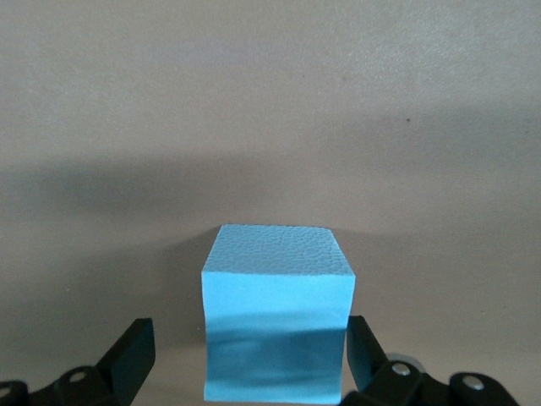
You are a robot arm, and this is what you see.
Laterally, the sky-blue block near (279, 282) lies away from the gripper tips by 0.5 inches to the right.
